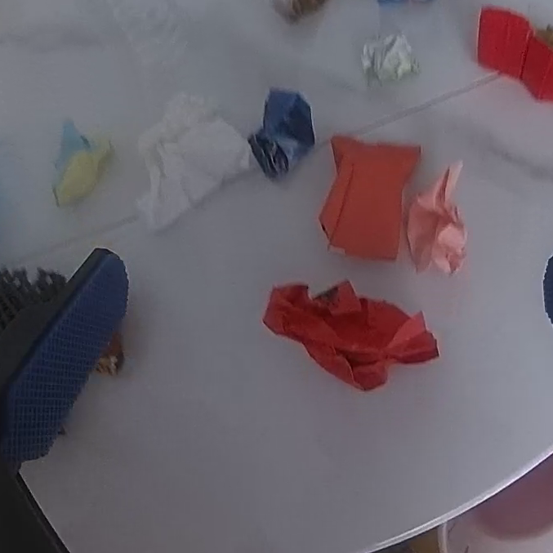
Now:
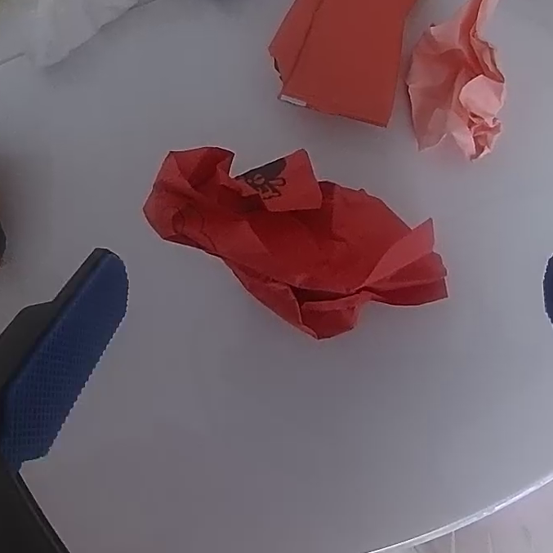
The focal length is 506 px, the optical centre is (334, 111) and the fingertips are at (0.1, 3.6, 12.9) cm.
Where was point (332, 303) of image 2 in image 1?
[372, 366]
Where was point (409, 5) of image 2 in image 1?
[405, 179]
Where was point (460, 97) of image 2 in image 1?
[439, 239]
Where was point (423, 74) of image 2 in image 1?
[416, 226]
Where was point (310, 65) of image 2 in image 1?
[346, 227]
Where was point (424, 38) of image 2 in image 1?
[414, 203]
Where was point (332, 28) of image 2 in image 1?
[357, 204]
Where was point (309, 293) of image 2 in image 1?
[357, 357]
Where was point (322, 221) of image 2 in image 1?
[362, 318]
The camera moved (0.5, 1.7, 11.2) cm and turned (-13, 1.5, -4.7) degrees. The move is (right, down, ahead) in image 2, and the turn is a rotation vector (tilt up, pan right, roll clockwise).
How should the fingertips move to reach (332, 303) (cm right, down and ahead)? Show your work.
In image 1: (372, 366)
Lens distortion: too large to triangulate
Depth by eye ≈ 14.4 cm
Right of the camera ≈ -0.1 cm
Down from the camera ≈ 5.8 cm
From the fingertips = (right, down, depth) - fingertips = (-0.1, 5.8, 14.4) - (0.1, 3.6, 12.9) = (-0.2, 2.2, 1.5) cm
Between the fingers? no
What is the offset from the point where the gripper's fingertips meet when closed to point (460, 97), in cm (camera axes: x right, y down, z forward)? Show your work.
In image 1: (439, 239)
Lens distortion: too large to triangulate
Depth by eye ≈ 16.1 cm
Right of the camera = (x - centre x) * depth / focal length = (460 - 334) * 16.1 / 506 = 4.0 cm
Down from the camera = (y - centre y) * depth / focal length = (97 - 111) * 16.1 / 506 = -0.4 cm
From the fingertips = (right, down, depth) - fingertips = (4.0, -0.4, 16.1) - (0.1, 3.6, 12.9) = (3.9, -4.0, 3.2) cm
Between the fingers? no
